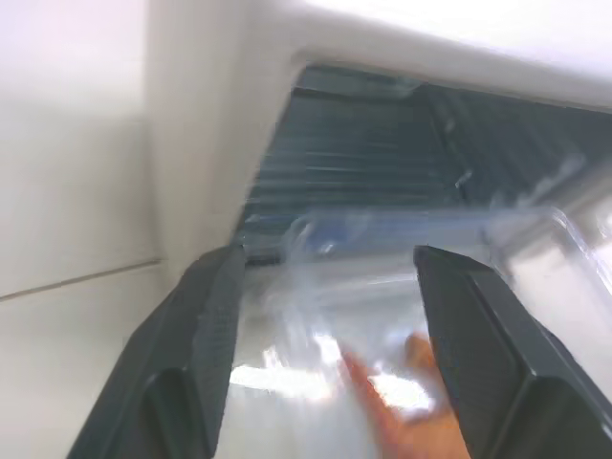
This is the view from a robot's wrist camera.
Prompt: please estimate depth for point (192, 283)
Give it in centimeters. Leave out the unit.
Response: 7.3

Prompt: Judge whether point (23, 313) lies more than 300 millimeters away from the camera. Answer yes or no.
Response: no

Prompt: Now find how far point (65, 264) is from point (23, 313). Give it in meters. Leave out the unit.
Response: 0.031

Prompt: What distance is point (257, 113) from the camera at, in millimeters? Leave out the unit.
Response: 94

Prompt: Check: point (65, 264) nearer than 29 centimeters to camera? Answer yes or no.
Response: yes

